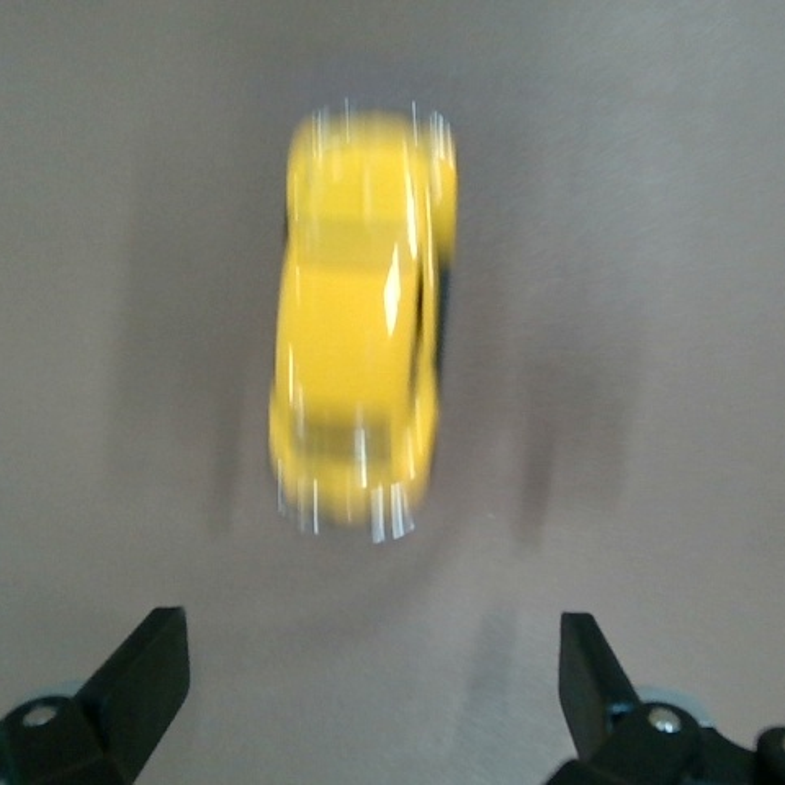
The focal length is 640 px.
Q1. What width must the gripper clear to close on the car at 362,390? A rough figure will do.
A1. approx. 4 centimeters

